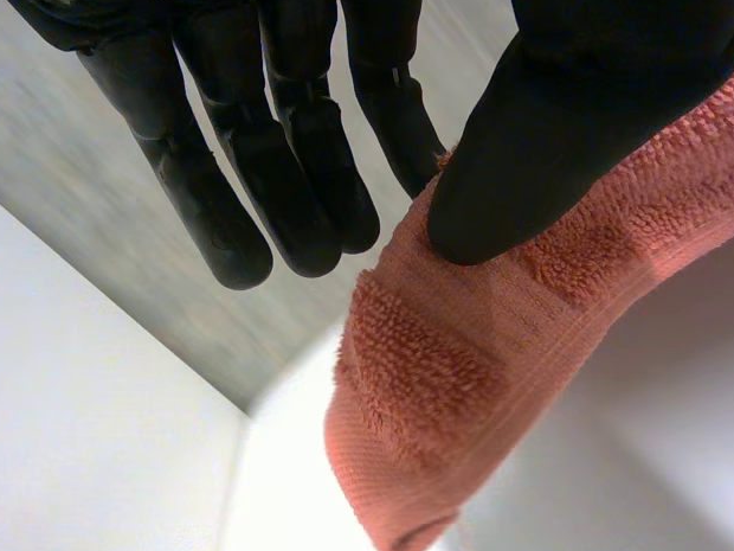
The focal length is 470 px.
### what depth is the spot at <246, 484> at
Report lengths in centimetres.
48.7 centimeters

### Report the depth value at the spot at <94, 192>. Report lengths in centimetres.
56.8 centimeters

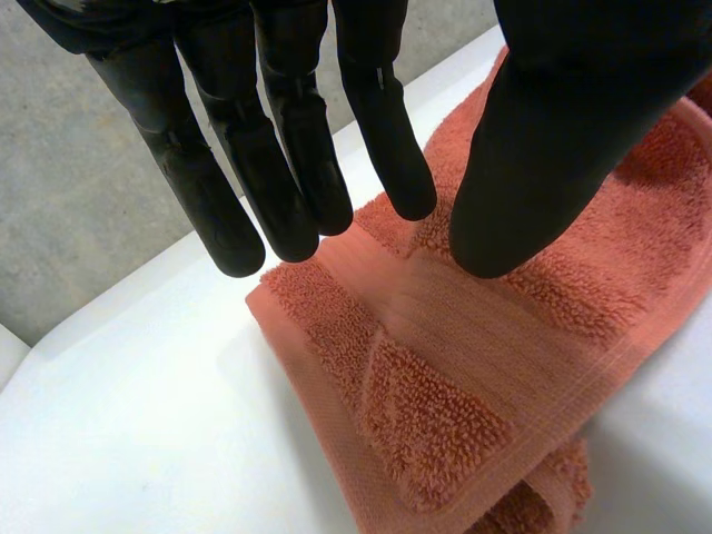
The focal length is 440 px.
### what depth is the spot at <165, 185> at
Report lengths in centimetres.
56.2 centimeters

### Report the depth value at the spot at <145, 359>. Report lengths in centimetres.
30.0 centimeters

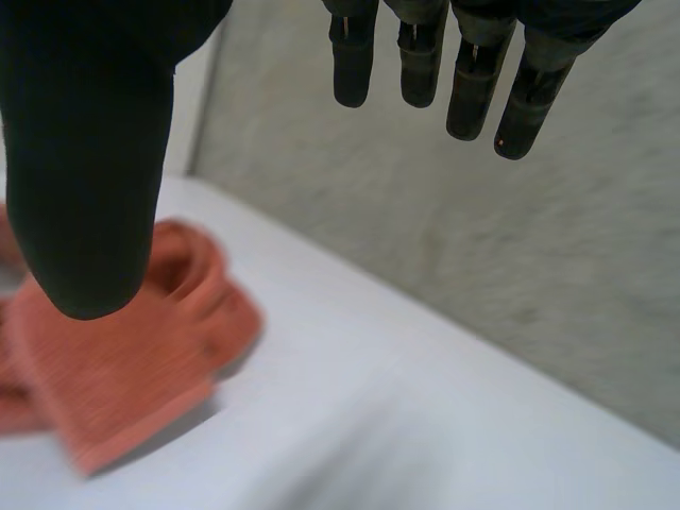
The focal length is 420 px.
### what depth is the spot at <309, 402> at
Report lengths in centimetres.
42.4 centimeters

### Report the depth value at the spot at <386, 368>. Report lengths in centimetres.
51.9 centimeters

